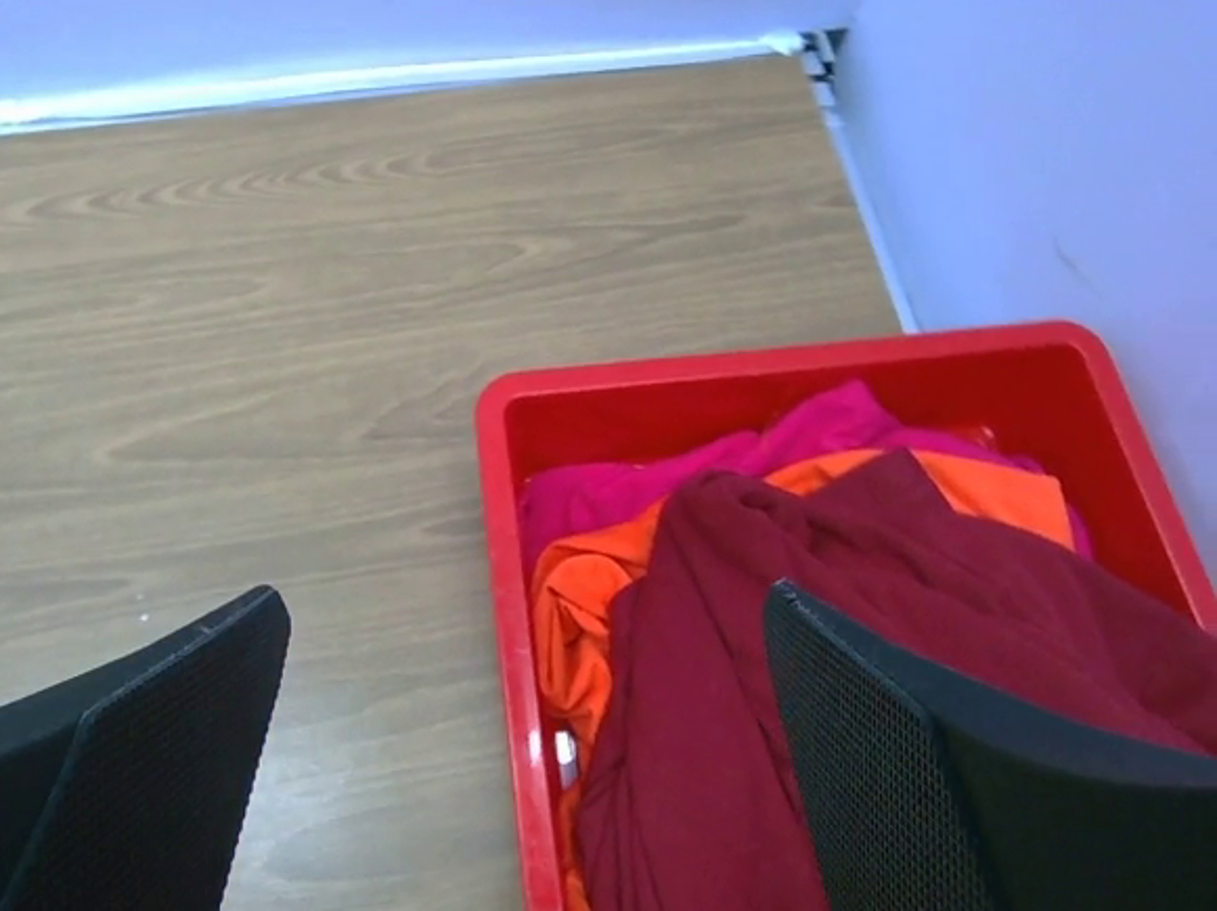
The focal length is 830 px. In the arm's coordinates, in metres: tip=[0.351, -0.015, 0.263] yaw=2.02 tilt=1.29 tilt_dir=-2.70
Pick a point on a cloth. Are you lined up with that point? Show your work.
Cloth: at (702, 884)
Where the gripper would land if lowered vertically: (531, 737)
Gap right in the image ≈ 0.061 m
Gap up in the image ≈ -0.051 m
Image right, in the arm's axes = (cos(yaw), sin(yaw)) = (cos(2.02), sin(2.02)) = (-0.434, 0.901)
Image up, in the arm's axes = (-sin(yaw), cos(yaw)) = (-0.901, -0.434)
Move = gap right × image right + gap up × image up = 0.061 × (-0.434, 0.901) + (-0.051) × (-0.901, -0.434) = (0.019, 0.077) m
Goal = tip + move = (0.351, -0.015) + (0.019, 0.077) = (0.370, 0.062) m
Distance to move = √(0.019² + 0.077²) = 0.079 m
Lined up (within 0.02 m)? 0.079 ≥ 0.02, so no
